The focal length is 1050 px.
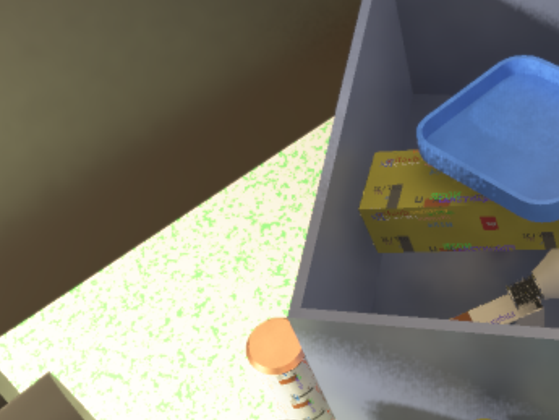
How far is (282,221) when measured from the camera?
3.586 ft

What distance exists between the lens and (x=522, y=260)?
3.278ft

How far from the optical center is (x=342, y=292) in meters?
0.894

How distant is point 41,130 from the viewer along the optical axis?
1.060 meters

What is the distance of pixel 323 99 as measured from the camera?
1263mm

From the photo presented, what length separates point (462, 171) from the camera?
2.756 ft

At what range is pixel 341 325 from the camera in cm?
76.5

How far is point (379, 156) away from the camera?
93.2 centimetres

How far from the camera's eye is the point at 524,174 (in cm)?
83.8
